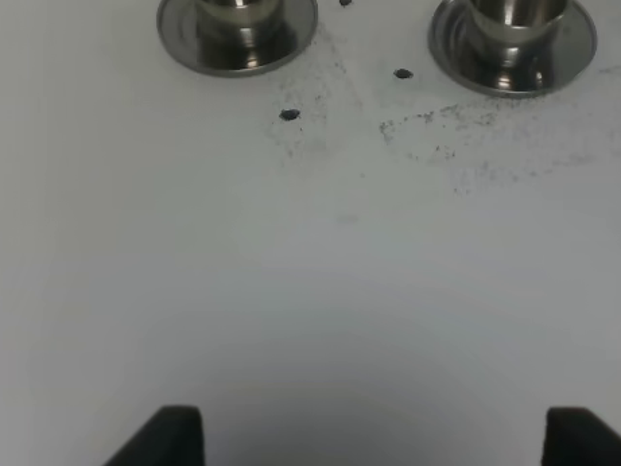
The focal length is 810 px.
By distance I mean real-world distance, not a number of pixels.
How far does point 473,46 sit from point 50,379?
0.267 m

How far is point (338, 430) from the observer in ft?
1.104

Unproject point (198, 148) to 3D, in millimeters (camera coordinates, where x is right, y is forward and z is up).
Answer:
(-57, 421, 43)

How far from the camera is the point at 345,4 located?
0.475 metres

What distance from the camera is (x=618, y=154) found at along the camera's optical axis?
40.8 centimetres

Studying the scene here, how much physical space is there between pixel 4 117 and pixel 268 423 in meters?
0.221

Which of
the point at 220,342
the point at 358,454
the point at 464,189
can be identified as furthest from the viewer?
the point at 464,189

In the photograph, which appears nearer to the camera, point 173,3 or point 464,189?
point 464,189

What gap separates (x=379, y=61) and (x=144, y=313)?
189 mm

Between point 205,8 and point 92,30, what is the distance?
7.8 centimetres

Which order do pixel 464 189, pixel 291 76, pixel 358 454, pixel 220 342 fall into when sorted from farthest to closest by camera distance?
pixel 291 76
pixel 464 189
pixel 220 342
pixel 358 454

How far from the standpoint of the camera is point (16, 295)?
0.378 meters

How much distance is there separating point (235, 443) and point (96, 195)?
146 millimetres

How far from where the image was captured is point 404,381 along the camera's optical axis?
347 millimetres

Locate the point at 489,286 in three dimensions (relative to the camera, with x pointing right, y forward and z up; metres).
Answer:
(0.082, 0.370, -0.024)

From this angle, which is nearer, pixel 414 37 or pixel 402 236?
pixel 402 236

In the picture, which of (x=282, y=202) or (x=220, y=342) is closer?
(x=220, y=342)

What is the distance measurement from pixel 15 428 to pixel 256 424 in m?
0.098

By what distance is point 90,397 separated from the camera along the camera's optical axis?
349 mm

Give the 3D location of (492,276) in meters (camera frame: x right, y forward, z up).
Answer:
(0.084, 0.373, -0.020)

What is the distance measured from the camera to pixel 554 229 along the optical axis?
385 mm

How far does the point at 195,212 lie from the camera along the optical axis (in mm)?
399

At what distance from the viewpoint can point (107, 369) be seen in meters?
0.355
